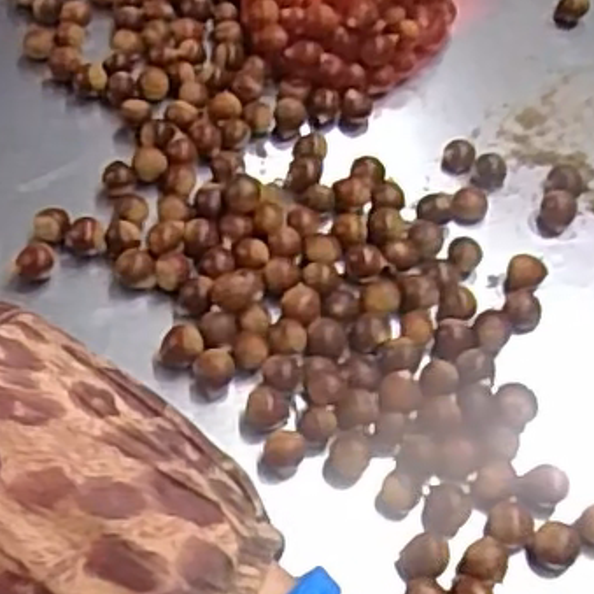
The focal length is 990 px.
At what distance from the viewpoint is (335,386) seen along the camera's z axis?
1.790 ft

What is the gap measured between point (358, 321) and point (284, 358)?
5.0 cm

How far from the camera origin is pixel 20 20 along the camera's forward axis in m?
0.704

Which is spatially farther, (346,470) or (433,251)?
(433,251)

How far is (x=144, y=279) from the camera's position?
23.15 inches

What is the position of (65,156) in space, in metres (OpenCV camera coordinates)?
(-0.154, -0.093, 0.640)

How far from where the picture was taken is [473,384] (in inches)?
22.42

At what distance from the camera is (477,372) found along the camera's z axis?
0.574 metres

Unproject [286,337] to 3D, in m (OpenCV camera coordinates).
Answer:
(-0.007, 0.023, 0.567)

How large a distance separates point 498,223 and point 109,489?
1.406 feet

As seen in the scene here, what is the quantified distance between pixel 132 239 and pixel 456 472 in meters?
0.227

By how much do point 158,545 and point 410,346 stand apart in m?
0.325

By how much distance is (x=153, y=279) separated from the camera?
0.588m

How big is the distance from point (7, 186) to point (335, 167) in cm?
23.2

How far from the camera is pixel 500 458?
1.760 feet

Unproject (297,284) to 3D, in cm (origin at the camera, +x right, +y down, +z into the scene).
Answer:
(-0.1, -0.8, 58.7)

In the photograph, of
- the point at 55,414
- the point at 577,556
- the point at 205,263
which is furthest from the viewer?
the point at 205,263

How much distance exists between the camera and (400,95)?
0.713 metres

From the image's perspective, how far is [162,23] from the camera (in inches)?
27.10

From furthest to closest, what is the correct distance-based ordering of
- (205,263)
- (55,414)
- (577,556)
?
1. (205,263)
2. (577,556)
3. (55,414)

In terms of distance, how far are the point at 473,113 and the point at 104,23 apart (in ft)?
0.905

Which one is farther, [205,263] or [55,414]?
[205,263]
